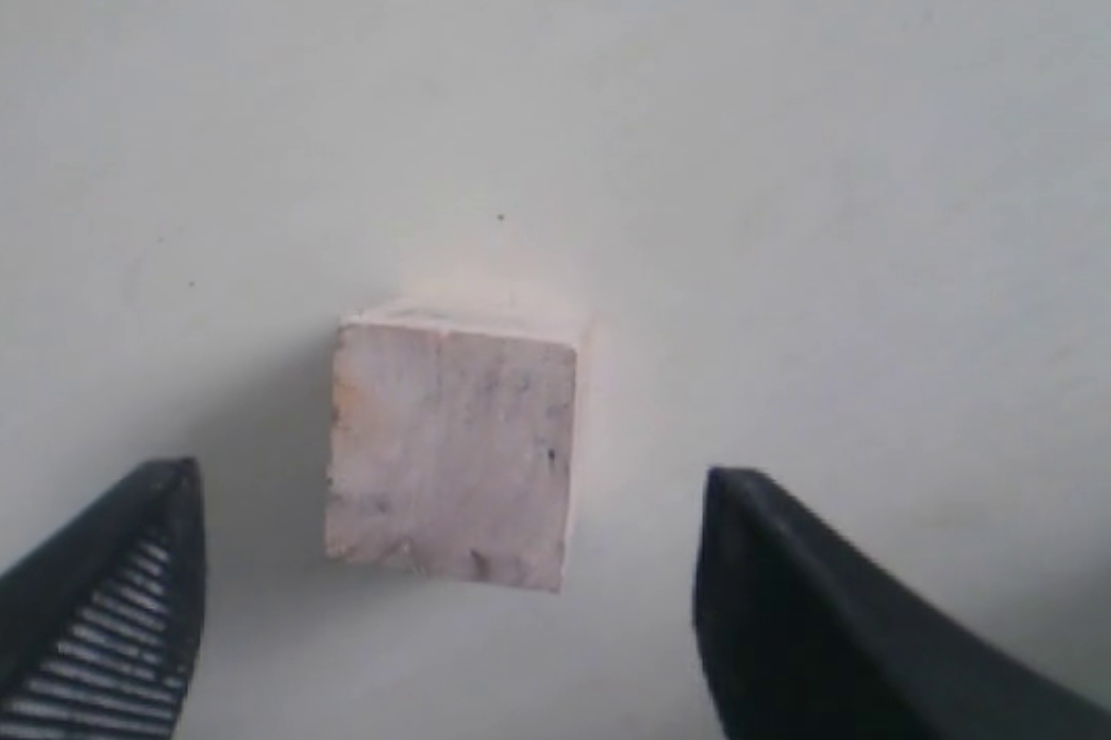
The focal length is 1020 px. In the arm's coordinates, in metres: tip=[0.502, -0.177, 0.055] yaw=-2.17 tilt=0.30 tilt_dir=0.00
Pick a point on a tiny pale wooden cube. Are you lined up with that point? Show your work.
Tiny pale wooden cube: at (455, 449)
Spot straight below the gripper: (501, 453)
Error right in the picture ≈ -0.006 m
Error up in the picture ≈ 0.000 m
Picture right, in the arm's axes = (cos(yaw), sin(yaw)) = (cos(-2.17), sin(-2.17)) = (-0.564, -0.826)
Picture up, in the arm's axes = (-sin(yaw), cos(yaw)) = (0.826, -0.564)
Move = error right × picture right + error up × picture up = -0.006 × (-0.564, -0.826) + 0.000 × (0.826, -0.564) = (0.003, 0.005) m
New position = tip + move = (0.502, -0.177) + (0.003, 0.005) = (0.505, -0.172) m
Distance to move = √(0.003² + 0.005²) = 0.006 m
Lined up (within 0.02 m)? 0.006 < 0.02, so yes
